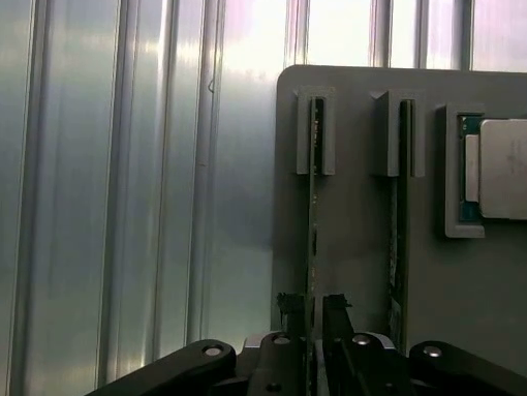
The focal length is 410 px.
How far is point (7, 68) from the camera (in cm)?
18.7
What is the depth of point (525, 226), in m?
0.184
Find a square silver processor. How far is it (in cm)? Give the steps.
Position in the image: (520, 166)
Opposite edges: (516, 120), (516, 219)
Size in the image = 219 − 120 = 99 px
Actual size ≈ 4.2 cm
Depth = focal length × actual size / size in the image = 410 × 4.2 / 99 = 17.4 cm
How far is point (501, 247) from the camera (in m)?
0.184
